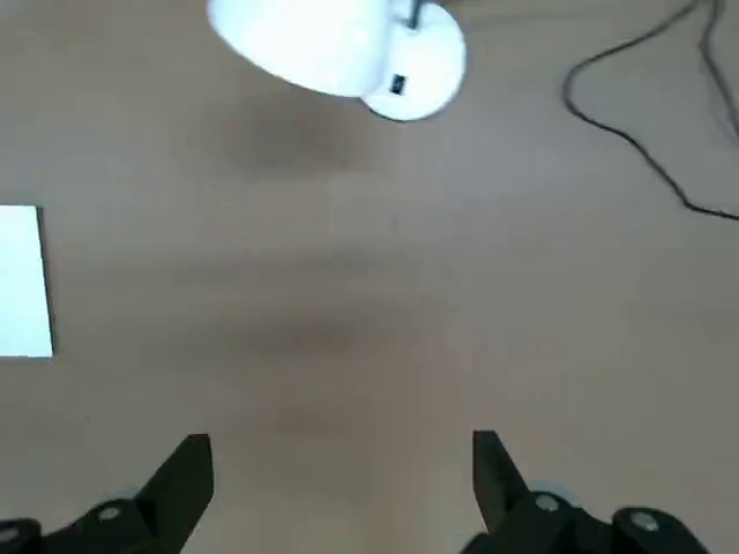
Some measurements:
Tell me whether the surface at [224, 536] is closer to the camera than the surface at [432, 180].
nope
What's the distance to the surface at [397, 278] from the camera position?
0.590 meters
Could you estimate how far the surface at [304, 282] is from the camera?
0.600 meters
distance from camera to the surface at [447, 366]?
0.603 meters
